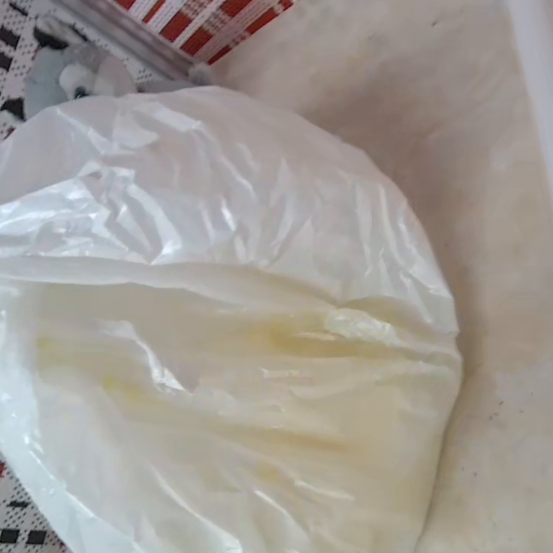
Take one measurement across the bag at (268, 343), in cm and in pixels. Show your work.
Actual size ≈ 21.3 cm
Opposite edges: (34, 500), (426, 239)
Size in the image = √((426 − 34)² + (500 − 239)²) = 471 px
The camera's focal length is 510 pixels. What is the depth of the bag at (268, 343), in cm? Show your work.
Depth = focal length × actual size / size in the image = 510 × 21.3 / 471 = 23.1 cm
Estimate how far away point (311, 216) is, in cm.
23.4
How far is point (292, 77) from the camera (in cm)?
57.5
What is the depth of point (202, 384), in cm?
22.2
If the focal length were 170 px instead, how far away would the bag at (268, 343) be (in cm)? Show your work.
Depth = focal length × actual size / size in the image = 170 × 21.3 / 471 = 7.7 cm
